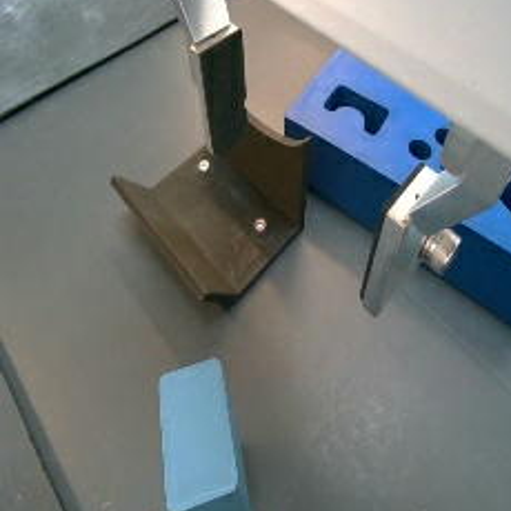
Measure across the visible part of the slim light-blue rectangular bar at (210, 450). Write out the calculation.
Real size ~ 2.7 cm
Edges: (166, 458), (238, 446)
Apparent size = sqrt((238 - 166)**2 + (458 - 446)**2) = 73 px
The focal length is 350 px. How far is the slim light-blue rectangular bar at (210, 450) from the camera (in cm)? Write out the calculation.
Depth = focal length * real size / apparent size = 350 * 2.7 / 73 = 12.9 cm
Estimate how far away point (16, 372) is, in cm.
24.9
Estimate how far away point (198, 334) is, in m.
0.262
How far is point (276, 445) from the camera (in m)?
0.228
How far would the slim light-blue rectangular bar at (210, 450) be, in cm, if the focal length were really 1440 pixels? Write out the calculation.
Depth = focal length * real size / apparent size = 1440 * 2.7 / 73 = 53.3 cm
